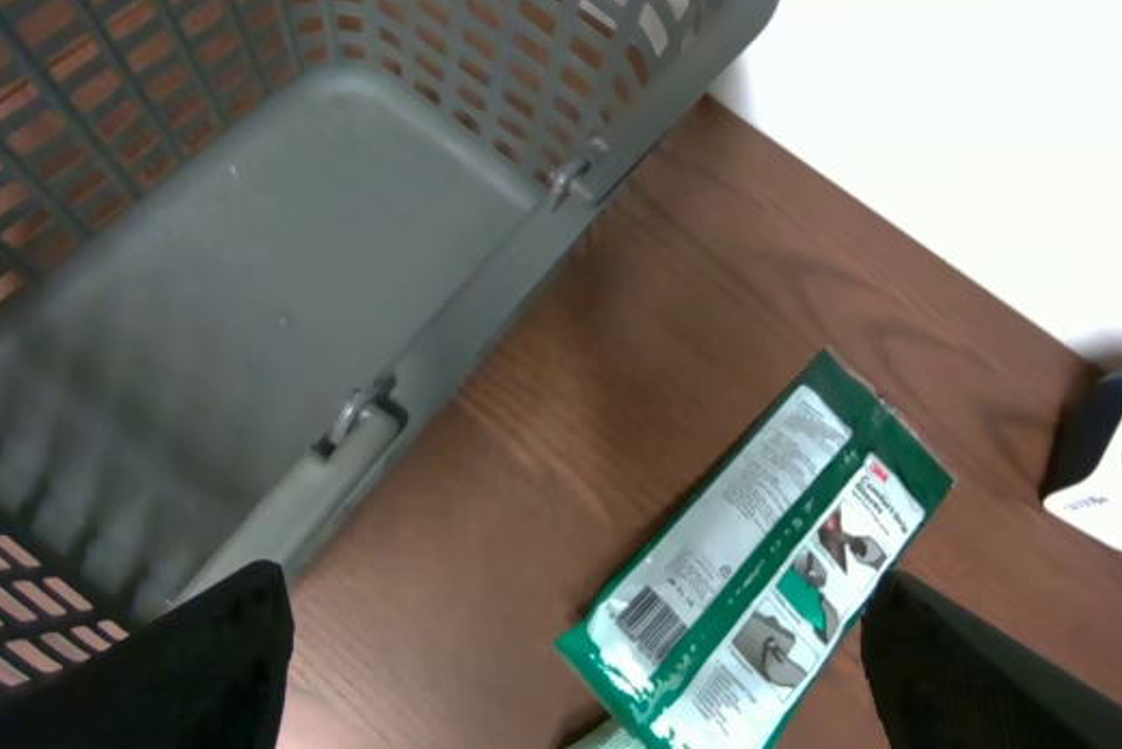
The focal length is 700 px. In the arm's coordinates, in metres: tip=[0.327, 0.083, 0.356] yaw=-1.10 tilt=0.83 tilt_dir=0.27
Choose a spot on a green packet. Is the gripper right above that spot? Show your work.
Green packet: at (702, 642)
Going straight down, the gripper lands at: (457, 618)
Gap right in the picture ≈ 0.146 m
Gap up in the picture ≈ -0.013 m
Picture right, in the arm's axes = (cos(yaw), sin(yaw)) = (cos(-1.10), sin(-1.10)) = (0.454, -0.891)
Picture up, in the arm's axes = (-sin(yaw), cos(yaw)) = (0.891, 0.454)
Move = gap right · picture right + gap up · picture up = 0.146 · (0.454, -0.891) + (-0.013) · (0.891, 0.454) = (0.055, -0.136) m
New position = tip + move = (0.327, 0.083) + (0.055, -0.136) = (0.382, -0.053) m
Length of the move = √(0.055² + (-0.136)²) = 0.147 m
Lined up (within 0.02 m)? 0.147 ≥ 0.02, so no
